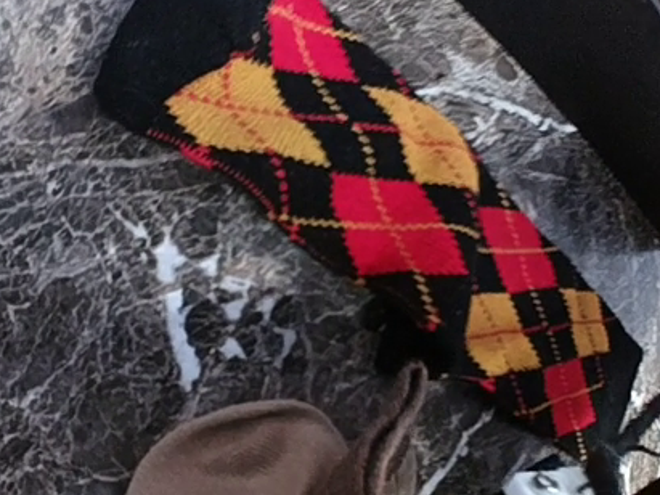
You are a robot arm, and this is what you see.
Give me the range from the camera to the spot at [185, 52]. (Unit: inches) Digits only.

5.1

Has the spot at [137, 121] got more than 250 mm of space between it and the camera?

No

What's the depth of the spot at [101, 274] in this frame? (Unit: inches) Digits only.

5.0

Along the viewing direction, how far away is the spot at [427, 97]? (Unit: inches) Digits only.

7.9

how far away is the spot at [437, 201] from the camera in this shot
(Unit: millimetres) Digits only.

179

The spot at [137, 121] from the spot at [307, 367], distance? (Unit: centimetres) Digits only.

8.3

